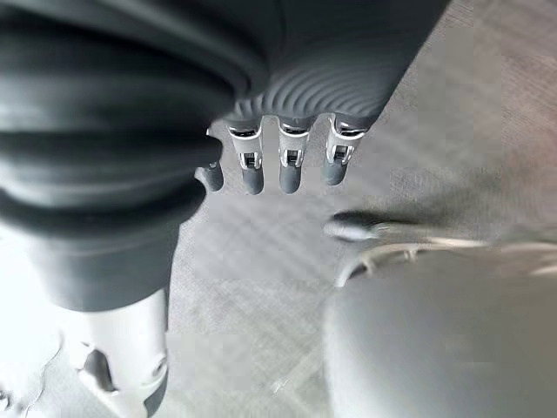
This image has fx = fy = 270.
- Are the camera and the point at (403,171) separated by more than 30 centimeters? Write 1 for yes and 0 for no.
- 1
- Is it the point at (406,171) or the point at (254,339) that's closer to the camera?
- the point at (406,171)
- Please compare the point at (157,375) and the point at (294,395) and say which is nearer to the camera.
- the point at (157,375)
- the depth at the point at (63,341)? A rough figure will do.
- 111 centimeters
